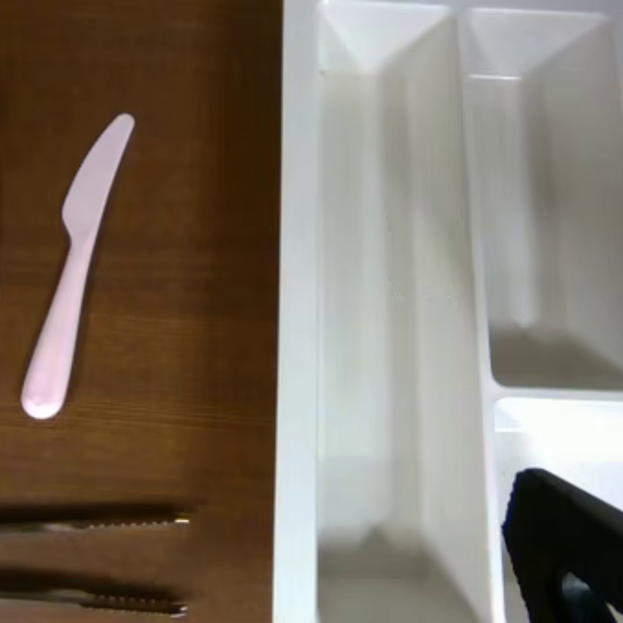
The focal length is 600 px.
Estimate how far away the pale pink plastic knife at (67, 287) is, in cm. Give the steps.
Actual span ≈ 16.5 cm
Edge pixels: (35, 418), (108, 126)
Span in the image = √((108 - 35)² + (418 - 126)²) = 301 px
Distance = focal length · actual span / span in the image = 600 · 16.5 / 301 = 32.9 cm
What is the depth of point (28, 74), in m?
0.35
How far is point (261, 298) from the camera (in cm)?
31.9
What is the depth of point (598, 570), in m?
0.07
